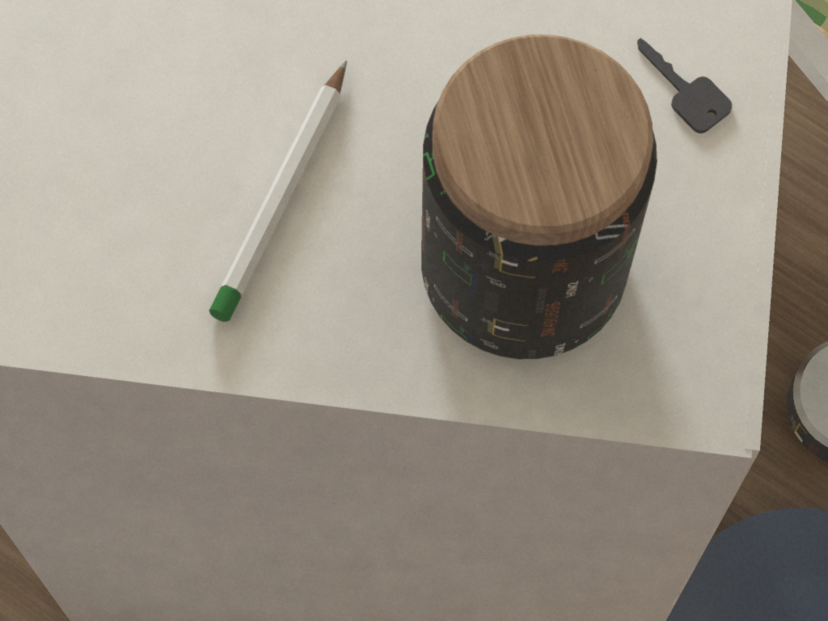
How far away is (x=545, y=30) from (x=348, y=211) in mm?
124

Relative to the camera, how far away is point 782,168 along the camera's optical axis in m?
1.49

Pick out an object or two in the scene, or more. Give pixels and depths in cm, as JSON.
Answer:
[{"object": "key", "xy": [690, 94], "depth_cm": 90.1}]

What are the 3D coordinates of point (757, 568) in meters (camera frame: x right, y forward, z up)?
(0.229, 1.371, -0.172)

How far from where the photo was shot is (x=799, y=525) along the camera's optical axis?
1.38m

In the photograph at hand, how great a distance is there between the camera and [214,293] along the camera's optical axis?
2.857ft

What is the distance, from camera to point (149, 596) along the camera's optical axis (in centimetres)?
125.5

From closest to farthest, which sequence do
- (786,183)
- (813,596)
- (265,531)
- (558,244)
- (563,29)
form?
(558,244), (563,29), (265,531), (813,596), (786,183)

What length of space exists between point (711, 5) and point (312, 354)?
242mm

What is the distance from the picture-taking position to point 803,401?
4.544 feet

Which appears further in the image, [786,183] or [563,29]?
[786,183]

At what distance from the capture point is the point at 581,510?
952mm

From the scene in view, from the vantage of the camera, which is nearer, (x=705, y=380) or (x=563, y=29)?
(x=705, y=380)

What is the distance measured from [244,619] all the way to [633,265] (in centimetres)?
50.1

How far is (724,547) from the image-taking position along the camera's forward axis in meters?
1.37

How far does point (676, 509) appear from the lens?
93.0 centimetres

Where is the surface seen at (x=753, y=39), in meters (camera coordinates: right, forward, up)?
(0.151, 0.914, 0.121)

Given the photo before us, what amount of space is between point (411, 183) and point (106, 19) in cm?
15.8
